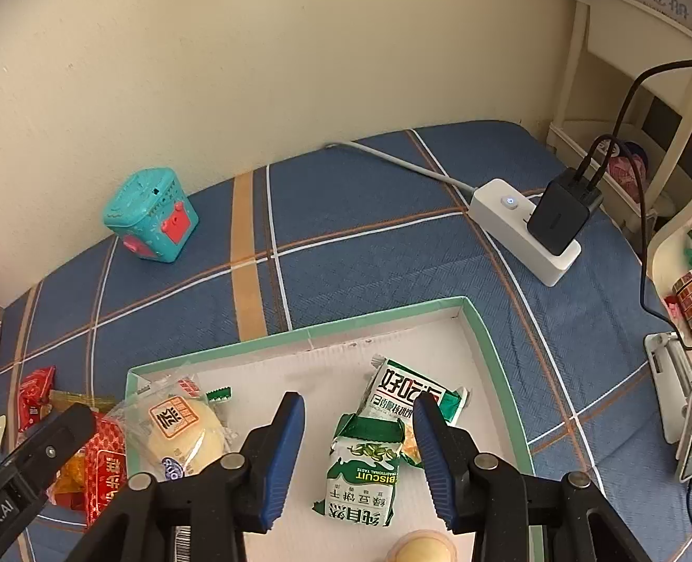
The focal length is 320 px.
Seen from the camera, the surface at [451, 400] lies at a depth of 18.6 centimeters.
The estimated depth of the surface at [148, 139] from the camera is 30.9 centimeters.
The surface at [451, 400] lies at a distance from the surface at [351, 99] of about 35.0 centimeters.
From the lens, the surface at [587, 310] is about 23.6 centimeters away.
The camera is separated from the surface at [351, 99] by 35.3 centimeters.
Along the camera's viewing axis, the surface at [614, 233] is 28.0 centimeters out.
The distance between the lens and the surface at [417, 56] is 32.0 centimeters.
